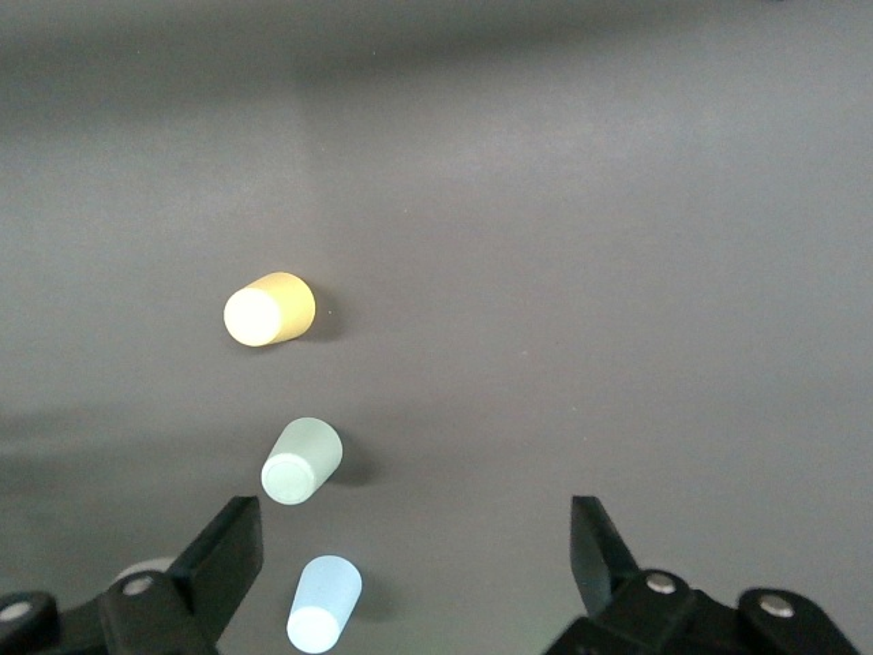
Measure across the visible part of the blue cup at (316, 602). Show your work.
Actual size ≈ 6.6 cm
Edge pixels: (295, 595), (350, 614)
Apparent size = sqrt((350 - 295)^2 + (614 - 595)^2) = 58 px
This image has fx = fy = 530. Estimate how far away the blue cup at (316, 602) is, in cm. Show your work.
Depth = focal length * actual size / apparent size = 530 * 6.6 / 58 = 60.3 cm
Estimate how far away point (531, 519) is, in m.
0.629
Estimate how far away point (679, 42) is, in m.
0.530
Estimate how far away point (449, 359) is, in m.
0.597
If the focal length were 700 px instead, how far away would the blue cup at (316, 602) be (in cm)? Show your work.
Depth = focal length * actual size / apparent size = 700 * 6.6 / 58 = 79.7 cm
